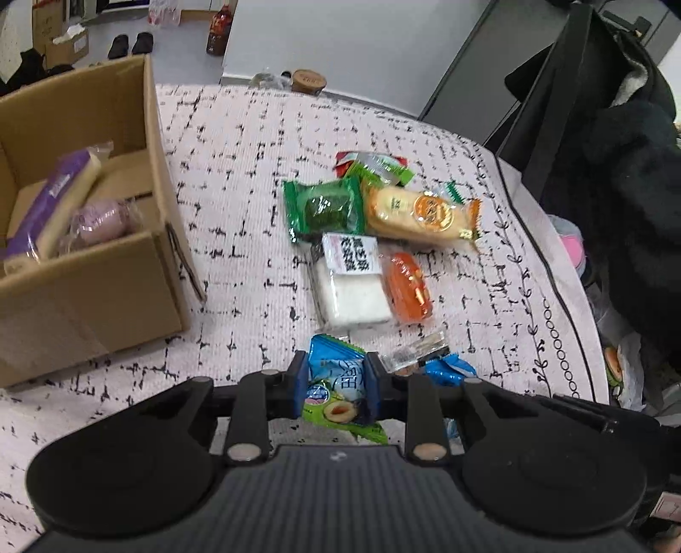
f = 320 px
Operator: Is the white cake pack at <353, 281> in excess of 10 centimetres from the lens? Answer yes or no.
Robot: yes
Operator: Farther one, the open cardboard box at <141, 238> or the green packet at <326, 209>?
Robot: the green packet
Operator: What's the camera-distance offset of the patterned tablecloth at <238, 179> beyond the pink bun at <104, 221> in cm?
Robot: about 9.1 centimetres
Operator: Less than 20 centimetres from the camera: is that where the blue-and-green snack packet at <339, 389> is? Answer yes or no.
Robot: yes
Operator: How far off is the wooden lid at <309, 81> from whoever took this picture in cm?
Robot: about 101.6 centimetres
